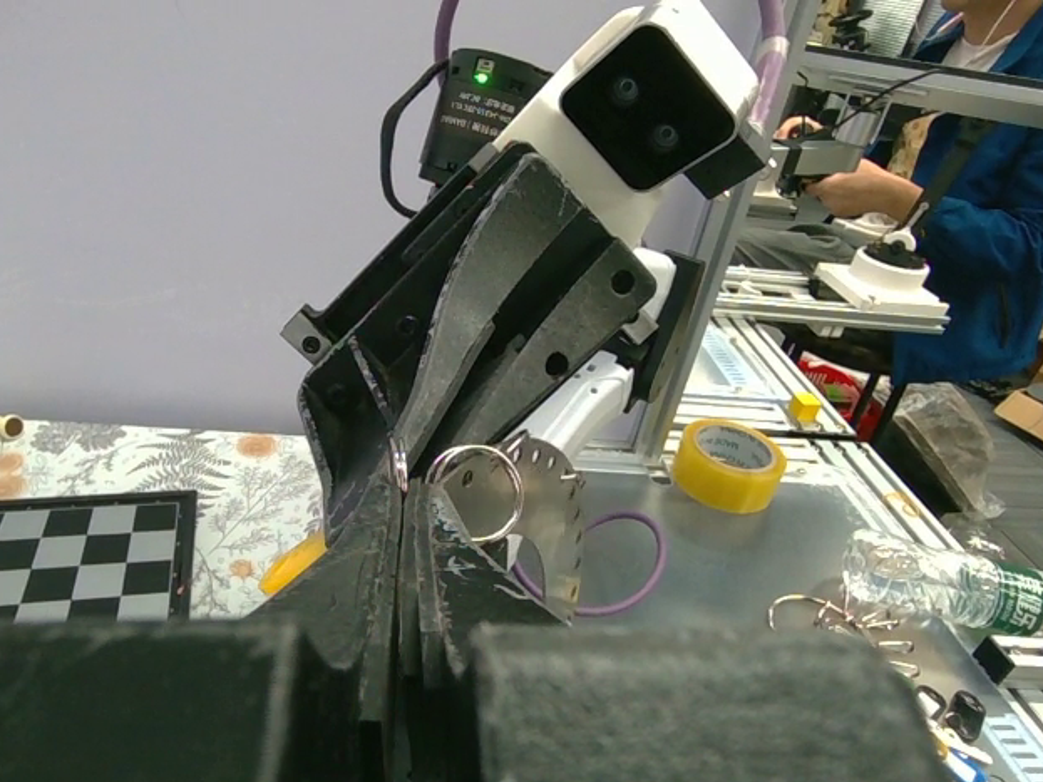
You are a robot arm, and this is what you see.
- From the camera's view, is it untrue that the bottle seen at [983, 593] is not to the right of the tape roll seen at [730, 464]?
1. yes 2. no
- 1. yes
- If the tape roll and the bottle seen at [983, 593] traded places, would the tape roll then be on the right or left of the bottle seen at [983, 593] in the photo?
1. left 2. right
- 2. right
